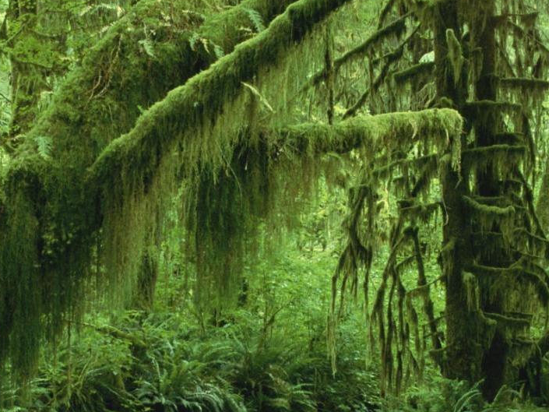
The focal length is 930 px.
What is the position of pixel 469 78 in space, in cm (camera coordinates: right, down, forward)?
(235, -154, 1162)

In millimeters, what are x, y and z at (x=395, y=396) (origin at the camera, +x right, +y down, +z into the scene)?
(1469, 2332, 11463)

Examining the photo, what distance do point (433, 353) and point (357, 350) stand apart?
7168 mm

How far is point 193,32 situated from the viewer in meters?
6.77

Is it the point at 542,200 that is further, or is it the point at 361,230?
the point at 542,200

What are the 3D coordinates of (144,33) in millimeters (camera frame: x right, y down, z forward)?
(-935, -1236, 6700)

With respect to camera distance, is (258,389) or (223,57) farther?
(258,389)

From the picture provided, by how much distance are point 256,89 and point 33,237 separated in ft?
5.80

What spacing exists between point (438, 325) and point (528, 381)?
4.07 metres

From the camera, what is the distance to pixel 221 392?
54.3ft

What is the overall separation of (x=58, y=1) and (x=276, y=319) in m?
10.6

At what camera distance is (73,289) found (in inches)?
245

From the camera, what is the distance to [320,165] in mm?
6757

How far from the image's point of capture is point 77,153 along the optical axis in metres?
6.24

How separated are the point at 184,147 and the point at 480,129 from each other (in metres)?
6.40

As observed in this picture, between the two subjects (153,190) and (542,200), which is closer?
(153,190)

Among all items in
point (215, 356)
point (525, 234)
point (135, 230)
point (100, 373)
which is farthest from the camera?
point (215, 356)

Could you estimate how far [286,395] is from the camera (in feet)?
57.6

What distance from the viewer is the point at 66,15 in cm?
1062

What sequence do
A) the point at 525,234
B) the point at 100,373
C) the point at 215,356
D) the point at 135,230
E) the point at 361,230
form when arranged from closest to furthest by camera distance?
the point at 135,230 < the point at 361,230 < the point at 525,234 < the point at 100,373 < the point at 215,356

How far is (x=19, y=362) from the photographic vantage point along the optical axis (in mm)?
6064

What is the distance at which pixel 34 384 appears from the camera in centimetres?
1119

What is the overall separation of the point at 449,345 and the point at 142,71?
6721mm
